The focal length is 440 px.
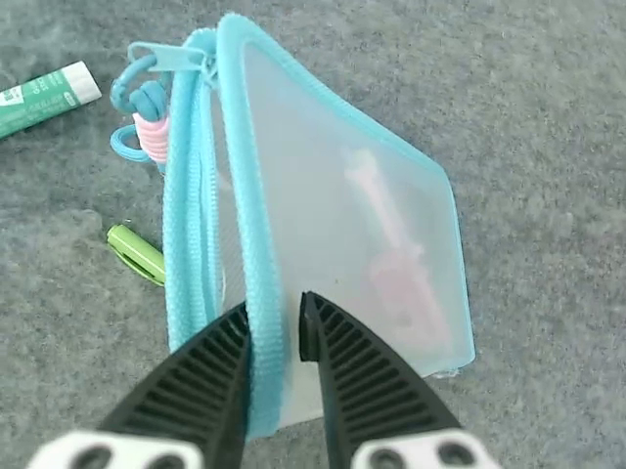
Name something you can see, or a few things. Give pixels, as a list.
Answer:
- pouch [341,226]

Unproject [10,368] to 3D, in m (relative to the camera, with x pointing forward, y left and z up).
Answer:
(0.216, 0.153, -0.066)

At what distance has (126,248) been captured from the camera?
0.753 feet

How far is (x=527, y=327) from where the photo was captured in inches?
11.48

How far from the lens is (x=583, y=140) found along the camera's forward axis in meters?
0.325

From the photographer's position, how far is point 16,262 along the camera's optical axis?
0.223 metres

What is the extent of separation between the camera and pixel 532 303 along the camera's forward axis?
29.5cm

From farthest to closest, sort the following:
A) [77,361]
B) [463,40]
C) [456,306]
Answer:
[463,40]
[456,306]
[77,361]

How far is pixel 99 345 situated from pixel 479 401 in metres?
0.223

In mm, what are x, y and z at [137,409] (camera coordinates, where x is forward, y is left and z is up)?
(84, 35, -33)

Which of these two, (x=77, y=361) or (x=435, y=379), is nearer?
(x=77, y=361)

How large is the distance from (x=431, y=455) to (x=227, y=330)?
0.059 m

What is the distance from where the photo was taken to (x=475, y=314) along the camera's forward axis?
0.284 metres

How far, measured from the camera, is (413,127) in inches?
11.50

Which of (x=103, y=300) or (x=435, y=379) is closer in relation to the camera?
(x=103, y=300)

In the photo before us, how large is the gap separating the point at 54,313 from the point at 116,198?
66 millimetres

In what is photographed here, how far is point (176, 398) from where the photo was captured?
88 mm

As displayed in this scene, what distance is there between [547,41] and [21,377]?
398 millimetres
